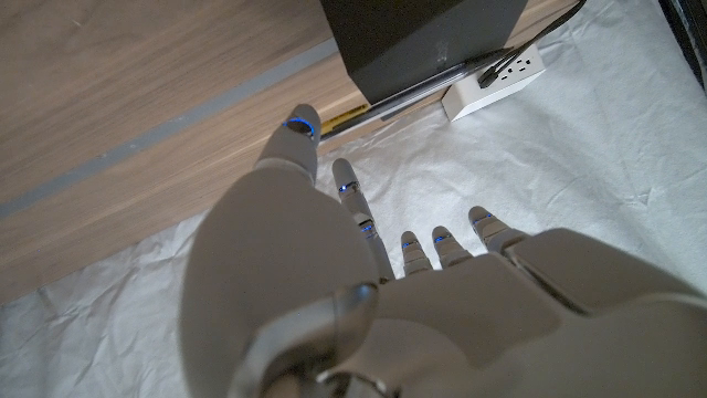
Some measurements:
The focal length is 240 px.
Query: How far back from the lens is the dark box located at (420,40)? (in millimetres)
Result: I'd estimate 109 millimetres.
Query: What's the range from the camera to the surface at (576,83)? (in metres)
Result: 0.433 metres from the camera.
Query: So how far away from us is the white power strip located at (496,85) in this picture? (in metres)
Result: I'd say 0.389 metres.
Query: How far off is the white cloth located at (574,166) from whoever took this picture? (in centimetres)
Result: About 43.2 centimetres from the camera.
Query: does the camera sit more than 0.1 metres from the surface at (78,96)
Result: yes
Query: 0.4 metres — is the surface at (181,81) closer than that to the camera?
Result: yes
